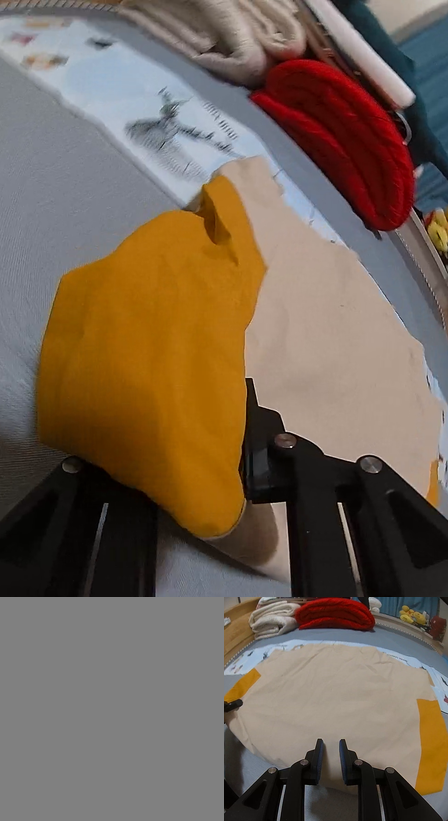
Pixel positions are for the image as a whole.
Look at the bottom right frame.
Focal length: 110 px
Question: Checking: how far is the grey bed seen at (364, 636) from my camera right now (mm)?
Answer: Depth: 500 mm.

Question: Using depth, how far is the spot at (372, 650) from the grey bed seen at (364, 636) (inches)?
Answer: Around 14.3 in.

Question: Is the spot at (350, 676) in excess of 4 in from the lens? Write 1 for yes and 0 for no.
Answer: 1

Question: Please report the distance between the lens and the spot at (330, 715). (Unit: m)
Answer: The depth is 0.162 m.

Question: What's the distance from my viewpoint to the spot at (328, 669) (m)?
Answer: The camera is 0.221 m from the spot at (328, 669).

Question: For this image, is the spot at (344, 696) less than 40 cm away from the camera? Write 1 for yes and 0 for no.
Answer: 1

